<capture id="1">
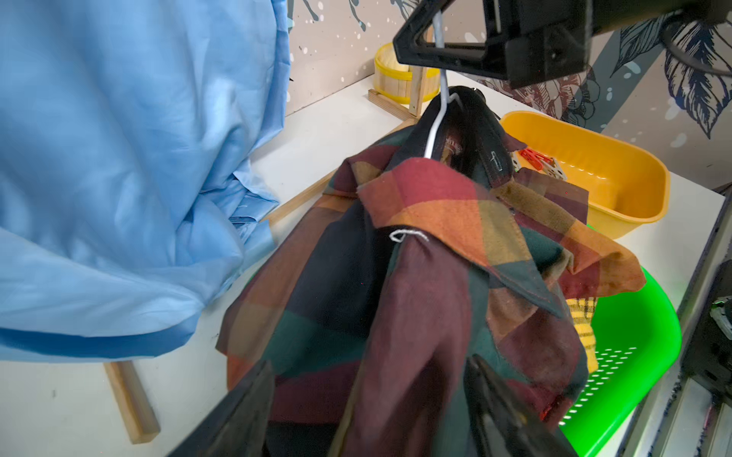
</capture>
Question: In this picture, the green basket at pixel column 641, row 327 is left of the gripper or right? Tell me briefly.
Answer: Going by the photo, right.

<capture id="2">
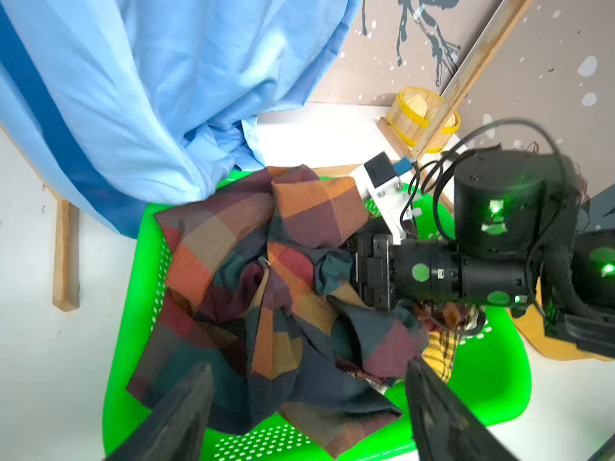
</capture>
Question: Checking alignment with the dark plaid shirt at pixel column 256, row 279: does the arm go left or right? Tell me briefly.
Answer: Left, that's it.

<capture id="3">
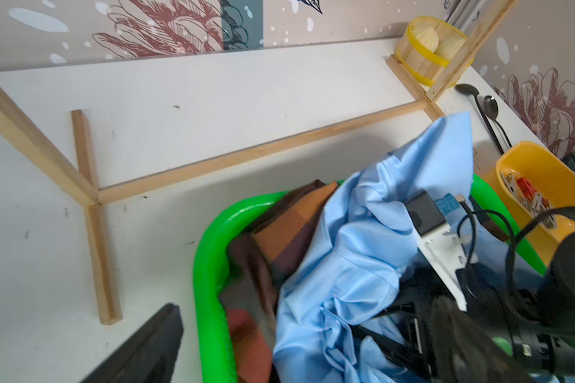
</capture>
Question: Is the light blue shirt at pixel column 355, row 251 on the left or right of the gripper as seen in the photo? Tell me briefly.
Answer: That's right.

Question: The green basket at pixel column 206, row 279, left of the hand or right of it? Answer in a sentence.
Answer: It's left for the green basket at pixel column 206, row 279.

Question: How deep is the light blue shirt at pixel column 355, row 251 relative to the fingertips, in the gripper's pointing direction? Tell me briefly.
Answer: Estimated 0.114 m.

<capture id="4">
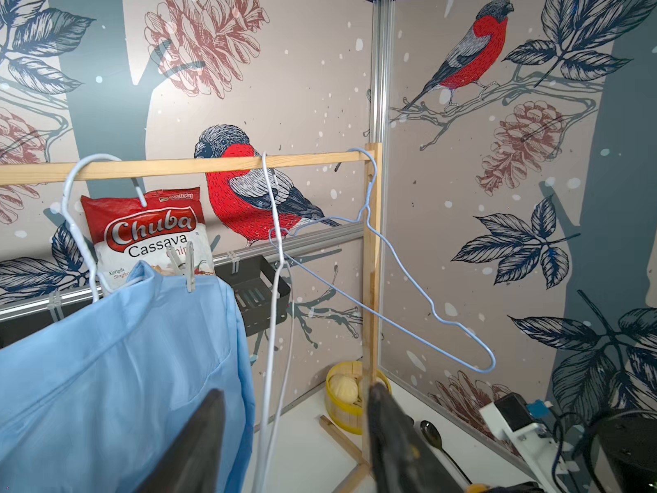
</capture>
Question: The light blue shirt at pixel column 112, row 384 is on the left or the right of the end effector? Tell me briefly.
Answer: Left, I think.

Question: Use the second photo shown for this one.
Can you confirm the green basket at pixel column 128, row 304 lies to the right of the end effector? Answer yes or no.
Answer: no

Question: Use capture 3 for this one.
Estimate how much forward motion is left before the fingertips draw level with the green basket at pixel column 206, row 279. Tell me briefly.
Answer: It's 0.115 m.

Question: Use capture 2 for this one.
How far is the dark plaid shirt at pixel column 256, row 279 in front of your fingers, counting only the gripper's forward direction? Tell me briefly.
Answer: Something like 0.123 m.

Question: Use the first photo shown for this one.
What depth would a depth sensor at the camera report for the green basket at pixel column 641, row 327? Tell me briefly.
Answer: Maybe 0.244 m.

